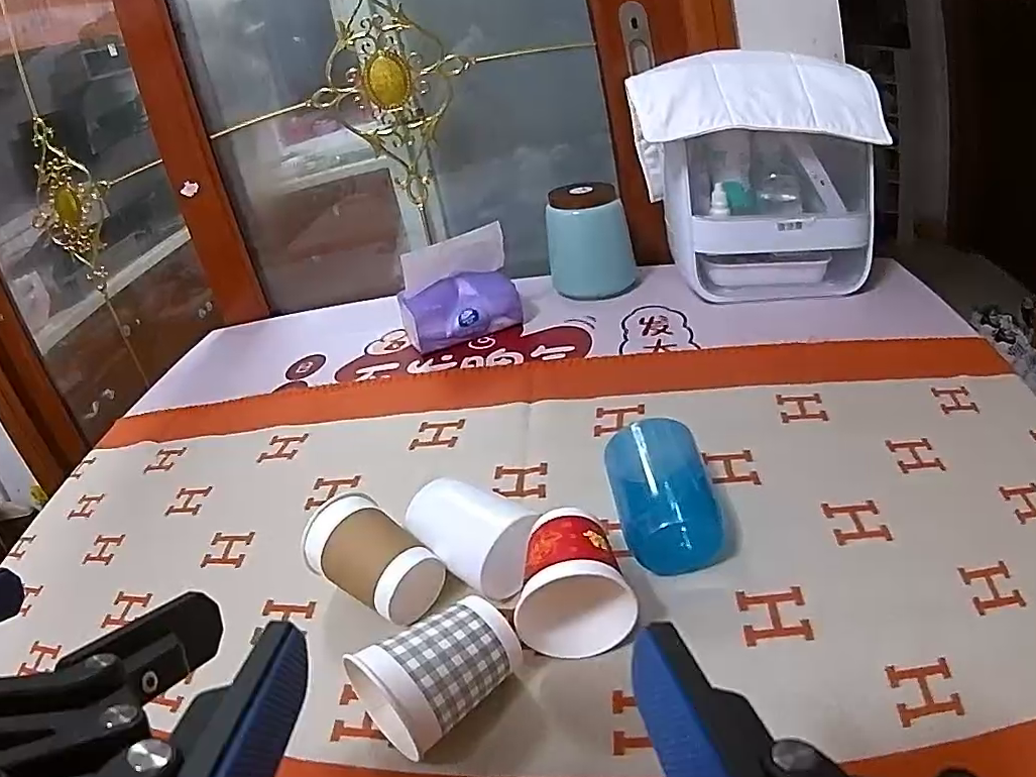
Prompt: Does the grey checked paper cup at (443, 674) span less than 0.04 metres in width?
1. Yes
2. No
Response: 2. No

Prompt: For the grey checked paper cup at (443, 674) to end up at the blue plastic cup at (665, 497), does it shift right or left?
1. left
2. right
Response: 2. right

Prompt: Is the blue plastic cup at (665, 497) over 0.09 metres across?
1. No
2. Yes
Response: 1. No

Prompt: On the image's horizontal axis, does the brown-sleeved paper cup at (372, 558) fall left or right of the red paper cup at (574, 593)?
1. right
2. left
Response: 2. left

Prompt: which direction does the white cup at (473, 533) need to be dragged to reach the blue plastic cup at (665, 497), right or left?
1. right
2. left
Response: 1. right

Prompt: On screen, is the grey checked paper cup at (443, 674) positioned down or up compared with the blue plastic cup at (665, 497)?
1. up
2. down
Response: 2. down

